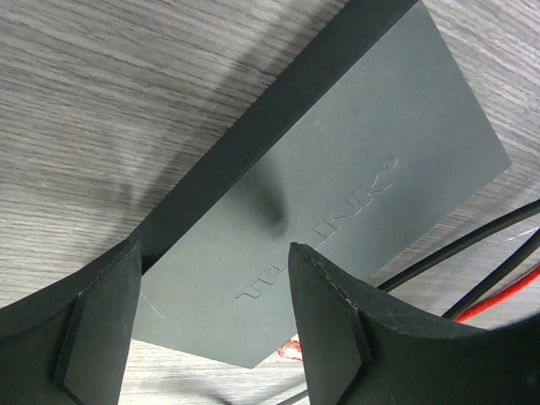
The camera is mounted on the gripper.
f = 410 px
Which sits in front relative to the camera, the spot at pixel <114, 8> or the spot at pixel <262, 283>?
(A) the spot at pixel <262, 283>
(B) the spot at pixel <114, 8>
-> B
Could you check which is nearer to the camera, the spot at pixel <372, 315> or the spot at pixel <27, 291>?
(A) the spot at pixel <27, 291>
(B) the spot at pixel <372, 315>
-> B
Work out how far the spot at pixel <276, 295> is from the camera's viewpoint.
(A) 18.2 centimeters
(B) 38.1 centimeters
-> A
